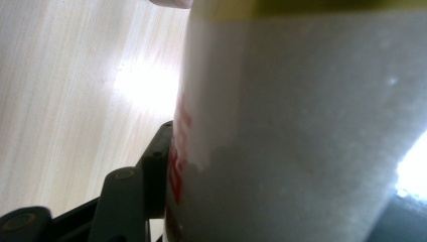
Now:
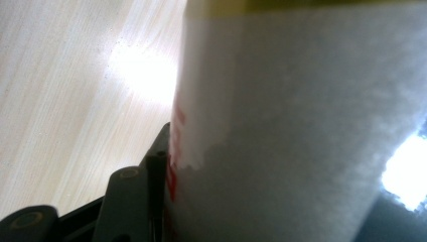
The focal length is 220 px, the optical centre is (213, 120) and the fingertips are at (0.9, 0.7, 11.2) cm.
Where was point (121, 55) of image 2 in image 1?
[125, 81]
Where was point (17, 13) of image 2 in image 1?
[22, 62]
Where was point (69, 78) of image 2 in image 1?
[78, 112]
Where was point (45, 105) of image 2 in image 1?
[58, 142]
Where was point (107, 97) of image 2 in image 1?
[116, 123]
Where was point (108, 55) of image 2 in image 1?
[112, 84]
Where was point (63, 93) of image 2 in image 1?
[74, 127]
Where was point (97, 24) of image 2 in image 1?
[97, 57]
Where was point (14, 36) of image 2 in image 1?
[22, 83]
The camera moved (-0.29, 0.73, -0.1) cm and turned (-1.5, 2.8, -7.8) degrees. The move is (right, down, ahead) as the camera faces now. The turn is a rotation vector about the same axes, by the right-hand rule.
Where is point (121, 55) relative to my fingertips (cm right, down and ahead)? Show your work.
Match in image 1: (125, 81)
Lens distortion: small
With the camera's turn undone = (125, 81) rotated by (1.5, -2.8, 7.8) degrees = (118, 62)
Disparity in y = 62 - 55 = 7 px, too small to triangulate
Depth by eye ~ 23.6 cm
Right of the camera = (x - centre x) * depth / focal length = (121 - 213) * 23.6 / 220 = -9.9 cm
Down from the camera = (y - centre y) * depth / focal length = (55 - 120) * 23.6 / 220 = -7.0 cm
From the fingertips = (right, down, depth) - fingertips = (-9.9, -7.0, 23.6) - (0.9, 0.7, 11.2) = (-10.8, -7.7, 12.4) cm
Would closing now pinch that exact spot? no
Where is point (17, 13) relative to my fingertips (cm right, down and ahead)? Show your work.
Match in image 1: (22, 62)
Lens distortion: small
With the camera's turn undone = (22, 62) rotated by (1.5, -2.8, 7.8) degrees = (11, 25)
Disparity in y = 25 - 13 = 12 px
Pixels from centre = 25 - 120 = -95 px
Depth = (focal length * move down - pixels from centre * move ahead) / disparity = (220 * 0.73 - (-95) * (-0.1)) / 12 = (160.6 - 9.5) / 12 = 151.1 / 12 = 12.6 cm
Right of the camera = (x - centre x) * depth / focal length = (17 - 213) * 12.6 / 220 = -11.2 cm
Down from the camera = (y - centre y) * depth / focal length = (13 - 120) * 12.6 / 220 = -6.1 cm
From the fingertips = (right, down, depth) - fingertips = (-11.2, -6.1, 12.6) - (0.9, 0.7, 11.2) = (-12.1, -6.8, 1.4) cm
Would closing now pinch that exact spot? no
